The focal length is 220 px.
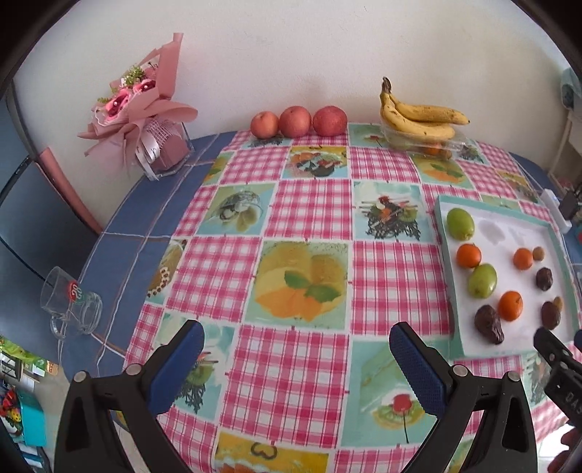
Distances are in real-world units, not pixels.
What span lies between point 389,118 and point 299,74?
0.813 feet

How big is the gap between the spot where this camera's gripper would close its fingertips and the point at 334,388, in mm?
117

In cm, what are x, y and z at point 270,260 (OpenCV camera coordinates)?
(-3.2, 0.6, 28.5)

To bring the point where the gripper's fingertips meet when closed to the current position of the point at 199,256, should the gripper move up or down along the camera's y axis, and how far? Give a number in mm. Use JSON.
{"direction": "up", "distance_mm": 34}

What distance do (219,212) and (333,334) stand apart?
262 millimetres

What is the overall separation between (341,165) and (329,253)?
184 mm

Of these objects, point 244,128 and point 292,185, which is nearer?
point 292,185

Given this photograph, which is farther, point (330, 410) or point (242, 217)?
point (242, 217)

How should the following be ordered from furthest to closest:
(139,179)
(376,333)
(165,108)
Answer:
(139,179) > (165,108) > (376,333)

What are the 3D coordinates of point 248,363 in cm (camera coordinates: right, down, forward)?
(-4.9, 11.4, 21.5)

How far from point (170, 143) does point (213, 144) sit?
0.412 feet

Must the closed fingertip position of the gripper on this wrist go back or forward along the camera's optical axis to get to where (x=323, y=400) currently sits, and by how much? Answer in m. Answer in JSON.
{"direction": "forward", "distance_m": 0.052}

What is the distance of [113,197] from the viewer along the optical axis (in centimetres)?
85.3

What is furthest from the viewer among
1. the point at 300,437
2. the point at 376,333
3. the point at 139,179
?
the point at 139,179

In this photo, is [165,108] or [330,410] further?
[165,108]

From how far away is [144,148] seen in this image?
34.3cm

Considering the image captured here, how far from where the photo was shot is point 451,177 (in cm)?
31.8

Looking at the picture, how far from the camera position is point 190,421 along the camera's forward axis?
0.582ft

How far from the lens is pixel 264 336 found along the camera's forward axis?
0.757ft

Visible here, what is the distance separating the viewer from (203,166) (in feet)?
1.482

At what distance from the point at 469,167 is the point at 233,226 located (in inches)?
19.06

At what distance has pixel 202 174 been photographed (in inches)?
17.02

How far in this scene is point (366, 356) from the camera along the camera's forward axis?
20.2 cm

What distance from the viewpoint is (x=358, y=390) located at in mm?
183

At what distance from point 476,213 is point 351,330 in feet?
0.914

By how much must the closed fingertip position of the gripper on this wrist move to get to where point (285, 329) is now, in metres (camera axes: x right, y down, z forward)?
(-0.009, 0.044, 0.101)

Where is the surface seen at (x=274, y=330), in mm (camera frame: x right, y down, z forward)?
(-22, 80, 233)
